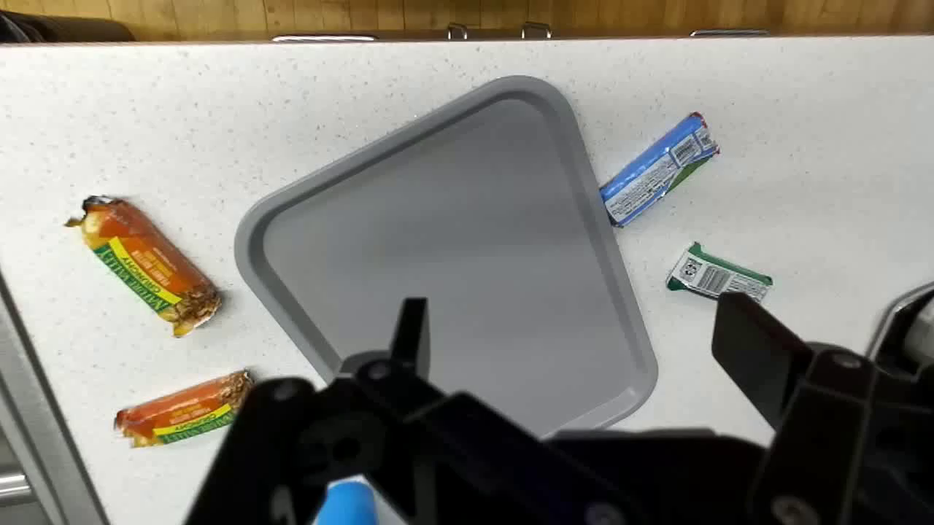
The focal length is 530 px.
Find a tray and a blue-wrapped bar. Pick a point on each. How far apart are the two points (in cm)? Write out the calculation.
Tray: at (453, 240), depth ≈ 48.4 cm
Blue-wrapped bar: at (660, 172), depth ≈ 48.5 cm
Gap across the image ≈ 19.8 cm
Depth gap = 48.5 − 48.4 = 0.1 cm
Straight-line distance = √(gap across the image² + depth gap²) = √(19.8² + 0.1²) = 19.8 cm
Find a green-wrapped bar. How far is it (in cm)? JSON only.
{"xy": [719, 275], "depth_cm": 55.4}
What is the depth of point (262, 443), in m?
0.09
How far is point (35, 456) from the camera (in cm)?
47.9
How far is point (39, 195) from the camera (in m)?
0.39
